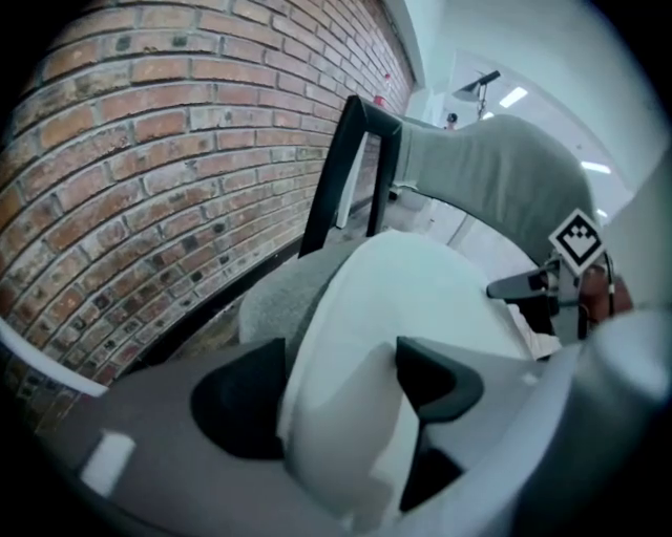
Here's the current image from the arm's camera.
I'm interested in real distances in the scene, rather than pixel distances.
**The point at (308, 149) is how far from the point at (389, 216)? Reply in plain English.**
Straight-line distance, the point at (389, 216) to the point at (308, 149): 1.124 m.

**how much further is the point at (308, 149) than the point at (406, 137) from the cam
Use a full sentence.**
From the camera, the point at (308, 149) is more distant than the point at (406, 137) by 0.342 m.

**Which sits closer to the camera, the point at (389, 216) or the point at (256, 176), in this frame? Use a full sentence.**
Looking at the point at (389, 216) and the point at (256, 176), the camera sits closer to the point at (256, 176).

**Which is nearer to us in this shot, the point at (300, 205) or the point at (243, 140)? Use a full sentence.**
Comparing how far the point at (300, 205) and the point at (243, 140) are from the camera, the nearer is the point at (243, 140).

**Camera distance of the point at (219, 337)? Use a full sentence.**
In this image, the depth of the point at (219, 337) is roughly 0.479 m.

**Estimate how far the point at (256, 176) lies from the point at (219, 337) in the physical scene. Use a full sentence.**
The straight-line distance between the point at (219, 337) and the point at (256, 176) is 0.577 m.

